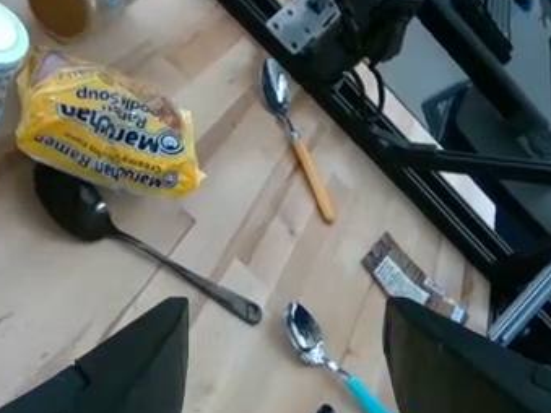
Calculate the gripper-frame translation, excluding approach, that aligns the gripper with the light blue handle at pixel column 363, row 391.
Options: left by 8.9 centimetres; down by 22.5 centimetres | left by 8.9 centimetres; up by 22.5 centimetres | right by 8.9 centimetres; down by 22.5 centimetres | right by 8.9 centimetres; up by 22.5 centimetres
=> right by 8.9 centimetres; down by 22.5 centimetres
left or right to line up w/ the orange handle at pixel column 327, row 212?
Options: right | left
=> right
From the jaws, how far left or right is the yellow snack packet at pixel column 103, row 129?
Options: right by 10.3 centimetres | left by 10.3 centimetres
=> left by 10.3 centimetres
How far does the hand need to go straight ahead to be even with the orange handle at pixel column 327, row 212?
Options: 20.6 centimetres | 41.4 centimetres | 83.5 centimetres
=> 41.4 centimetres
Distance from the jaw tips to the yellow snack packet at pixel column 103, row 129 along the approach axis?
Options: 24.7 centimetres | 43.6 centimetres | 14.0 centimetres | 7.9 centimetres
=> 24.7 centimetres
How far ahead along the tool axis is the light blue handle at pixel column 363, row 391 from the TCP?
Options: 8.2 centimetres | 27.1 centimetres | 49.1 centimetres | 14.9 centimetres
=> 27.1 centimetres
